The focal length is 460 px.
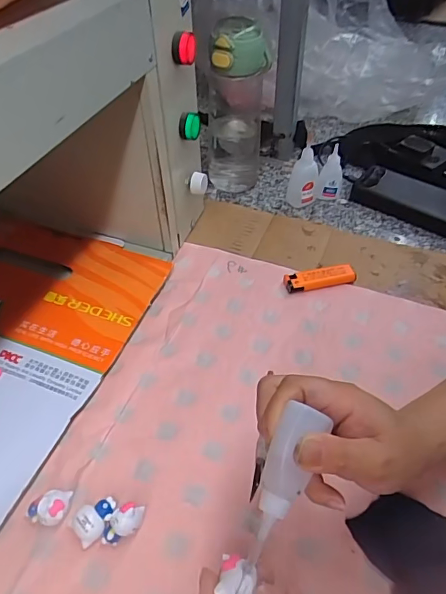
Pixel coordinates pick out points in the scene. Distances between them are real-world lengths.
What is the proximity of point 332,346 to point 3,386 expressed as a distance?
12.55 inches

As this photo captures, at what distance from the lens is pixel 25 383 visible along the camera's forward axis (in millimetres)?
426

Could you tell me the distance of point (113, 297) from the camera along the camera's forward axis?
19.64 inches

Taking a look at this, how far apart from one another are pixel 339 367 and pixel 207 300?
158mm

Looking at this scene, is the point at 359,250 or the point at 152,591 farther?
the point at 359,250

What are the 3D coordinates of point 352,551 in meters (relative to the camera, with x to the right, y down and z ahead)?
(0.094, 0.185, 0.333)

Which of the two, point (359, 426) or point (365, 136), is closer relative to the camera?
point (359, 426)

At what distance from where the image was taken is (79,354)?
449 millimetres

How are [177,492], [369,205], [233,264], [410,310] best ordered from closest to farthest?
[177,492] < [410,310] < [233,264] < [369,205]

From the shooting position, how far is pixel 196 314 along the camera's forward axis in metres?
0.498

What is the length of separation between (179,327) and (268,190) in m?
0.284

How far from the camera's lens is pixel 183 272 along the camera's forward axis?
0.543 m

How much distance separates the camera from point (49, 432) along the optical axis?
39.3cm

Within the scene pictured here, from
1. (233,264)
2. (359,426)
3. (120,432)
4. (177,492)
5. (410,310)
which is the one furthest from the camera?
(233,264)

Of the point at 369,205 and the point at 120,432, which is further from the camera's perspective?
the point at 369,205

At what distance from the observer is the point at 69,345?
456mm

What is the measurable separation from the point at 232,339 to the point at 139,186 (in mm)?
190

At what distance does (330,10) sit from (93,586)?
2.914 ft

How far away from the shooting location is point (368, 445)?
26.7 cm

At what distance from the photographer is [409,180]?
62.7cm

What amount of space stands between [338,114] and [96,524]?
0.713 metres

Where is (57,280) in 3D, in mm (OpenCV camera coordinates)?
(-187, -19, 518)

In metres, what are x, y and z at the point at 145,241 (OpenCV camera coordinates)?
(-0.094, -0.067, 0.554)
